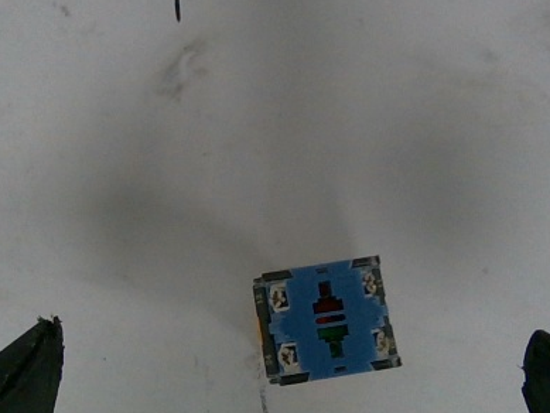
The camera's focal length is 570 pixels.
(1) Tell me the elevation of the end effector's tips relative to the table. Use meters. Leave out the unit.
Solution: 0.120
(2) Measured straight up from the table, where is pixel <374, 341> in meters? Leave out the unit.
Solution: 0.075
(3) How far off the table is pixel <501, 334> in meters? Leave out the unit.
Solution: 0.000
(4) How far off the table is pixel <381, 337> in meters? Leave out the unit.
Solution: 0.074
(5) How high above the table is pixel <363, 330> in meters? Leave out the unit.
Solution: 0.075
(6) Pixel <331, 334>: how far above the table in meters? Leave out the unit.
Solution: 0.075
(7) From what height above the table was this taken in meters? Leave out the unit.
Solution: 0.224
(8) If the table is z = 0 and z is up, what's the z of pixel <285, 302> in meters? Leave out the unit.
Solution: 0.074
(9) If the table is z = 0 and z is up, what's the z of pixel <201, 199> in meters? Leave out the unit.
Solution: 0.000
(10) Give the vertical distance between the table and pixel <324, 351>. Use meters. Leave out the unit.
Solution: 0.075
